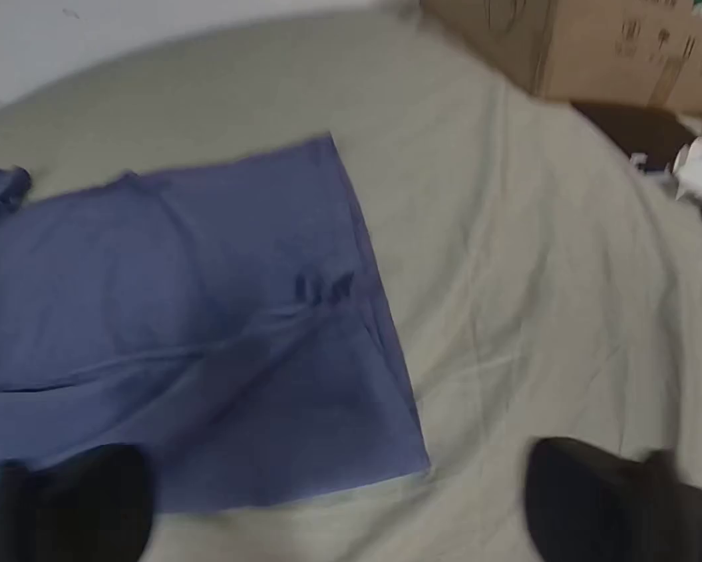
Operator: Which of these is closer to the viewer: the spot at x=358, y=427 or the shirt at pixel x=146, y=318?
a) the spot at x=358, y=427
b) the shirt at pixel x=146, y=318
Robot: a
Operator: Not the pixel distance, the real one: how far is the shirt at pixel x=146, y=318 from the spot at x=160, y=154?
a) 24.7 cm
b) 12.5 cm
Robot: a
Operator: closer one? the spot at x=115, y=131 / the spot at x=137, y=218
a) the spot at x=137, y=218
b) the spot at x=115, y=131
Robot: a
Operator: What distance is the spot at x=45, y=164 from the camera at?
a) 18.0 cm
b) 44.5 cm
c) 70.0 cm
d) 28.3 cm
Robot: b
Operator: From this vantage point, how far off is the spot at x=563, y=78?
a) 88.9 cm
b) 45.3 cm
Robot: b
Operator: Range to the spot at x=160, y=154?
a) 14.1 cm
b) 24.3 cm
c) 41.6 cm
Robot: c
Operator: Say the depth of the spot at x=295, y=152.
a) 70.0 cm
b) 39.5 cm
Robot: b
